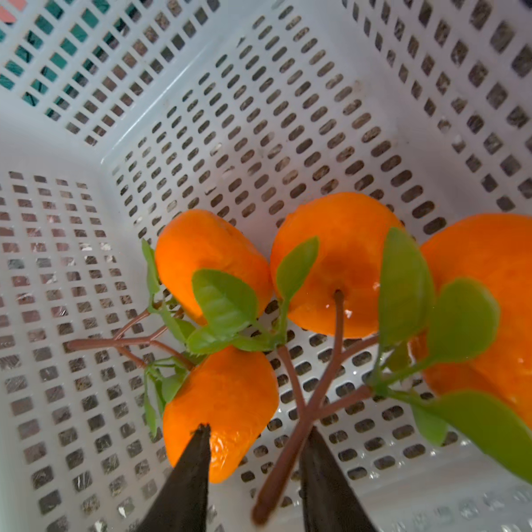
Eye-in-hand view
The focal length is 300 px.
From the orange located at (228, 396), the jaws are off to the right as seen in the photo.
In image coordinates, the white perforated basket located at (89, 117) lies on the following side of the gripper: left.
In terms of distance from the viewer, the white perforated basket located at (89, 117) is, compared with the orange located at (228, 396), farther.
